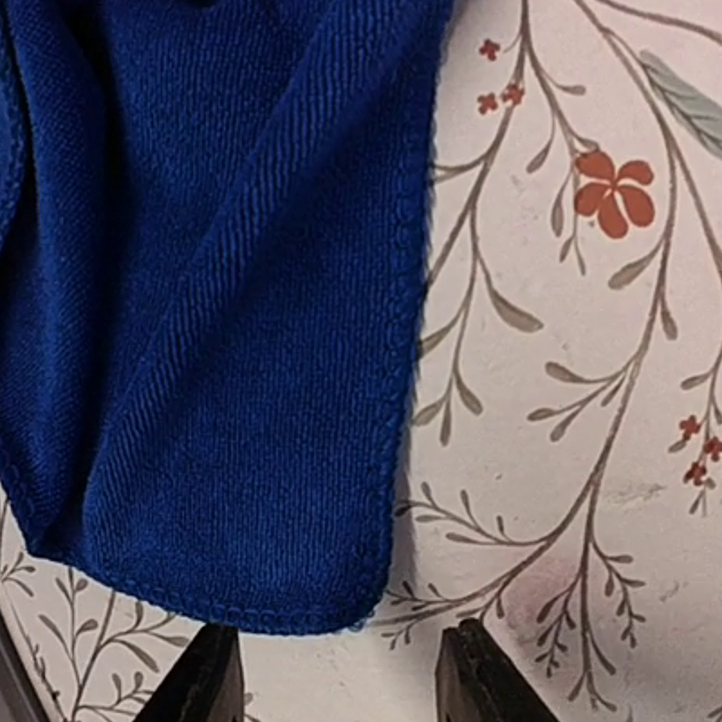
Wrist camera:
**is the blue towel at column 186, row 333 left of the jaws
(A) Yes
(B) No**
(A) Yes

**How far must the end effector move forward until its tips are level with the blue towel?
(A) 0.074 metres
(B) 0.132 metres
(C) 0.023 metres
(D) 0.042 metres**
(D) 0.042 metres

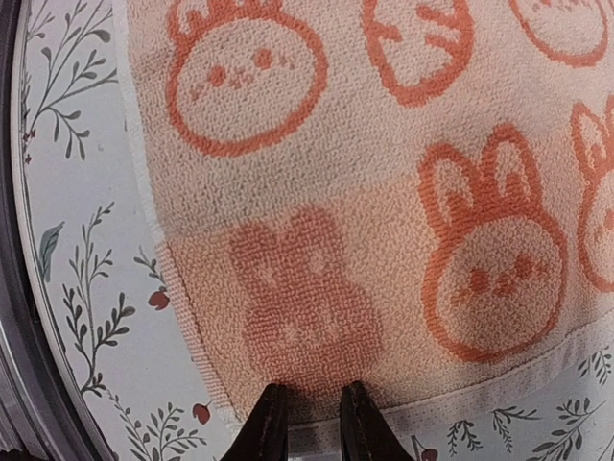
**is the towel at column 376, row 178 left of the jaws
(A) No
(B) Yes**
(A) No

**How far must the end effector move forward until its tips are level with the towel?
(A) 0.004 metres
(B) 0.021 metres
(C) 0.010 metres**
(B) 0.021 metres

